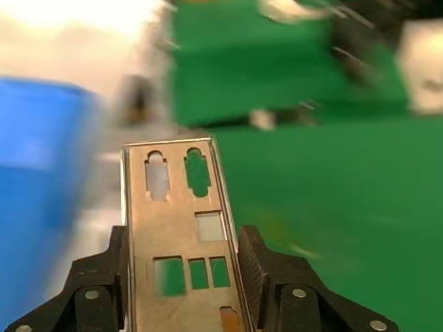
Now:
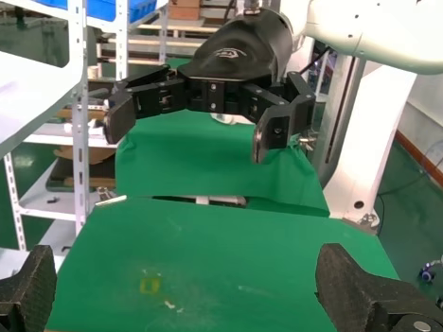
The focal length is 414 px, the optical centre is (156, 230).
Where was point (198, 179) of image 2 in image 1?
[263, 93]
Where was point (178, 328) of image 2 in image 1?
[320, 278]
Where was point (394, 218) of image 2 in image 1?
out of view
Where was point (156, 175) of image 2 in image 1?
[212, 97]
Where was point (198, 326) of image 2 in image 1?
[341, 272]
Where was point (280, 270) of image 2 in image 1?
[411, 189]
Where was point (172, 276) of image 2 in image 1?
[292, 218]
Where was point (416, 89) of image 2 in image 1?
out of view
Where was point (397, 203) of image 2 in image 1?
out of view
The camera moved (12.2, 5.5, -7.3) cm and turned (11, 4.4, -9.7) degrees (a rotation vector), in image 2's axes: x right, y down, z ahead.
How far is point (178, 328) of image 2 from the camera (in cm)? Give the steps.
In image 1: (320, 278)
Lens distortion: small
With the camera's turn undone = (320, 278) rotated by (-11, -4.4, 9.7) degrees = (274, 384)
Disparity in x = 274 - 178 = 96 px
Pixels from centre = 274 - 156 = 118 px
Depth = (focal length · move right - pixels from centre · move ahead) / disparity = (414 · 12.2 - 118 · (-7.3)) / 96 = (5050.8 - (-861.4)) / 96 = 5912.2 / 96 = 61.6 cm
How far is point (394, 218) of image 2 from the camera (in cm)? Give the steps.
In image 1: out of view, so can't triangulate
Depth ≈ 271.9 cm
